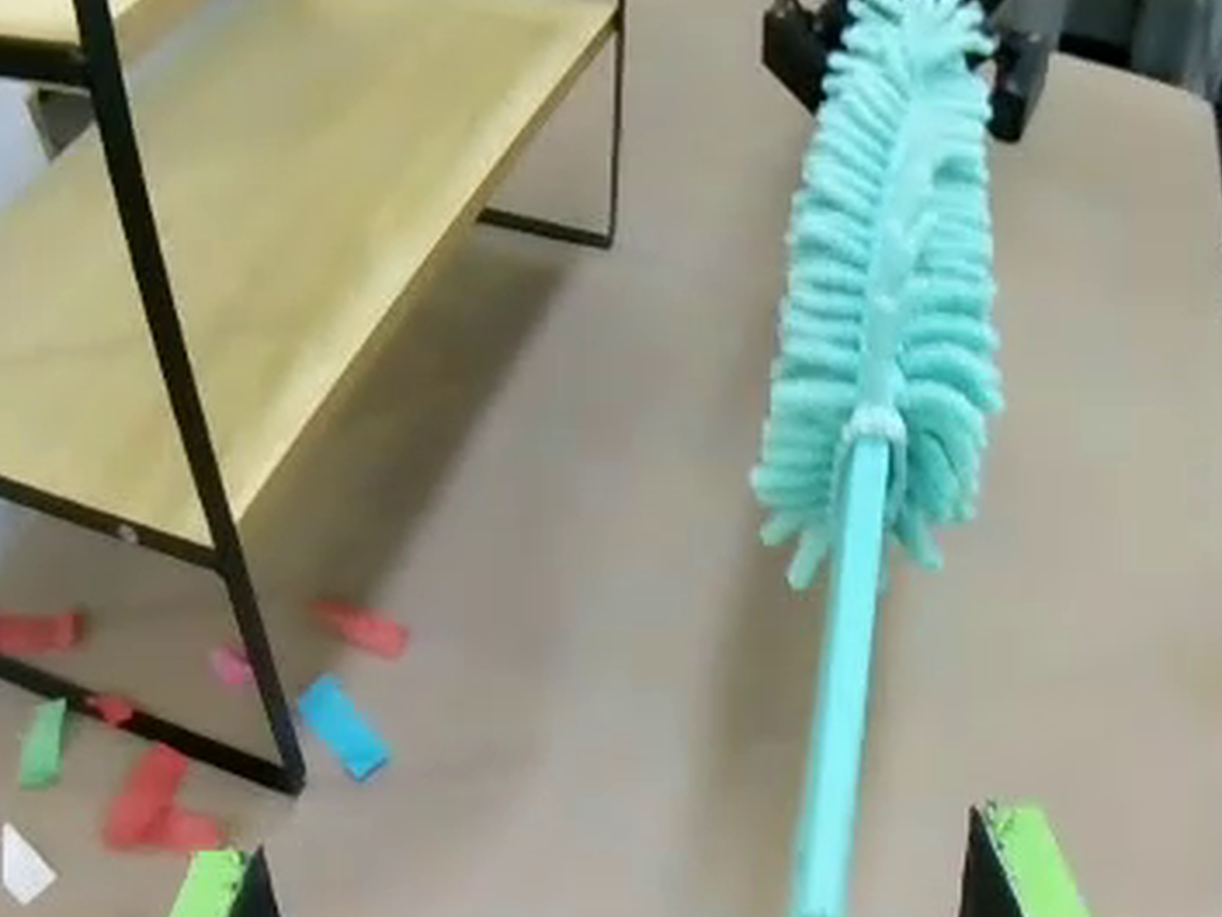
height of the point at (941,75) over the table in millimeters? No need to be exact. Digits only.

239

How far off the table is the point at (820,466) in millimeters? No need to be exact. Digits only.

206

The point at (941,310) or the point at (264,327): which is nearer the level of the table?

point at (264,327)

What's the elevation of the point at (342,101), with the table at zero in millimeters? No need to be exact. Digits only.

161

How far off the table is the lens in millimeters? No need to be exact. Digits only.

467

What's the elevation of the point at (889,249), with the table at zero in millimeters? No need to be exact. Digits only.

244

